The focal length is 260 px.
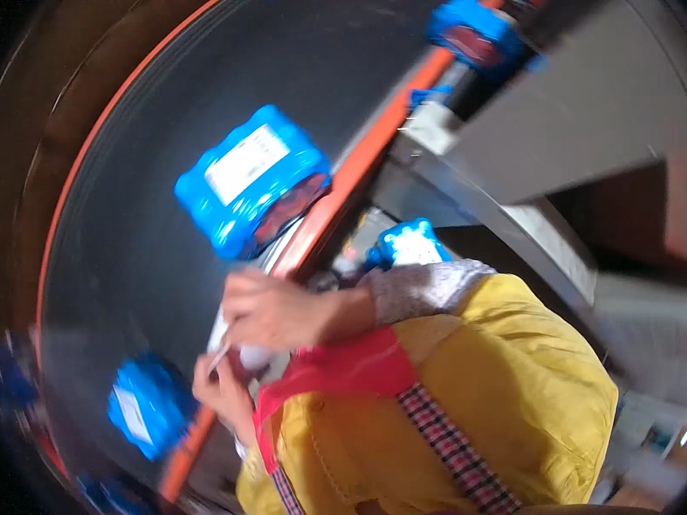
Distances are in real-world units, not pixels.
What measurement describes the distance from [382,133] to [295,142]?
0.235 m

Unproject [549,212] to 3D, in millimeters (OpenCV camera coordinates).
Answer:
(566, -120, 556)

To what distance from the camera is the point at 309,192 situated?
1.460 feet

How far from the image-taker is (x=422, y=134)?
1.759 ft

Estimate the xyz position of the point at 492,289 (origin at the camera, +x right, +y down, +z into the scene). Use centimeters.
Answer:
(15.3, 3.4, 24.1)

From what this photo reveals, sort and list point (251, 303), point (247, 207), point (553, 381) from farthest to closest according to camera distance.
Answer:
point (247, 207)
point (251, 303)
point (553, 381)

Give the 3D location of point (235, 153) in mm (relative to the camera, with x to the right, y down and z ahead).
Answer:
(-183, -171, 389)

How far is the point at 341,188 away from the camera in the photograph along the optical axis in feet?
1.779

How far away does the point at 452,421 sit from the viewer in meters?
0.154

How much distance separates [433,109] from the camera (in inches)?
21.37

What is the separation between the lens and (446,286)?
1.007 ft

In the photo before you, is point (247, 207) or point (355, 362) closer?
point (355, 362)

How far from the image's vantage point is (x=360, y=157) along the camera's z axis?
0.540 metres

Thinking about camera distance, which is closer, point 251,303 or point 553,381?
point 553,381

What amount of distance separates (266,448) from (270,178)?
1.217ft

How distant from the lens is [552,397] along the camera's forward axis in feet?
0.364

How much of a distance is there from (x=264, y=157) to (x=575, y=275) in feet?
3.014

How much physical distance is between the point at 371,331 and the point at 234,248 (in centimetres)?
26.6

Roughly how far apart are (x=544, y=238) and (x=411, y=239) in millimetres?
407

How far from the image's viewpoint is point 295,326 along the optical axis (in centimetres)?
25.4

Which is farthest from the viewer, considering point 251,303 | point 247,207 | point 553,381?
point 247,207

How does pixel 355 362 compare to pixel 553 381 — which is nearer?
pixel 553 381

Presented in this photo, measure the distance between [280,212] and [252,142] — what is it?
13.1 centimetres
